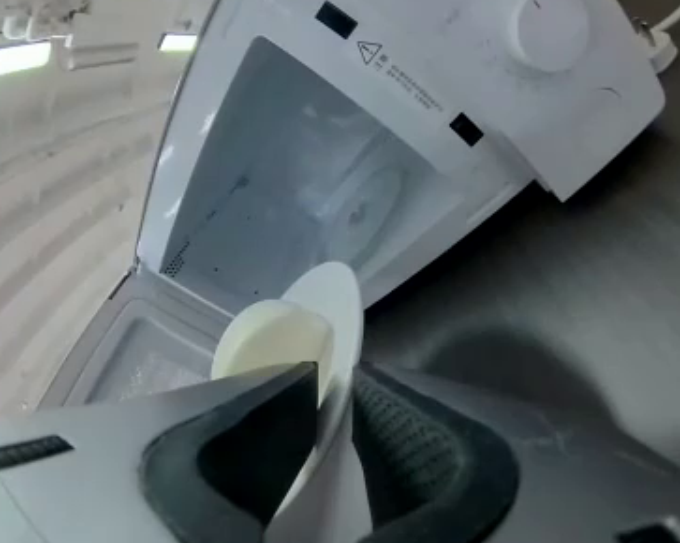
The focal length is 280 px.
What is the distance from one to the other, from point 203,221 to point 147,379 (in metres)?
0.214

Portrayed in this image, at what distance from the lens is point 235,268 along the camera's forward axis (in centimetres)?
37.2

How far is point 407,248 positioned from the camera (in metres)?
0.236

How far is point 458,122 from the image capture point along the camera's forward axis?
147 mm

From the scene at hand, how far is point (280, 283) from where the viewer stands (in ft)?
1.331

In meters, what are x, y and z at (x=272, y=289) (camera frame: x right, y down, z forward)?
(-0.094, 0.026, 0.393)

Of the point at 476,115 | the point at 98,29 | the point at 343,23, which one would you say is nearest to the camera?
the point at 343,23

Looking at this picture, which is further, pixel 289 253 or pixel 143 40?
pixel 143 40

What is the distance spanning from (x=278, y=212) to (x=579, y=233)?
434 mm

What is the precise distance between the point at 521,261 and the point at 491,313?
42 millimetres

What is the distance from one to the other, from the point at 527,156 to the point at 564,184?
34 millimetres

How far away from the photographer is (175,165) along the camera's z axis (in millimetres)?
194

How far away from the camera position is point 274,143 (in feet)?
1.434

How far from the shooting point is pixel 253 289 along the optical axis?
0.372 meters

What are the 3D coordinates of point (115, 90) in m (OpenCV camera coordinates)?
(-2.884, -2.170, 2.519)

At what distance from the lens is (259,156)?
45.5cm

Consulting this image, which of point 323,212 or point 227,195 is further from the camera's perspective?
point 323,212

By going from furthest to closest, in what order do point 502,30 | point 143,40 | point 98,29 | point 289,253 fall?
point 143,40 → point 98,29 → point 289,253 → point 502,30

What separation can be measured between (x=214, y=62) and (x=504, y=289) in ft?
0.796

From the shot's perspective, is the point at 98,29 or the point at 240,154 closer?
the point at 240,154

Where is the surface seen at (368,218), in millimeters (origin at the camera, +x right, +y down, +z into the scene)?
(34, -63, 328)

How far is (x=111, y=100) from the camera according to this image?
2.546 metres

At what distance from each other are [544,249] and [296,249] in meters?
0.368
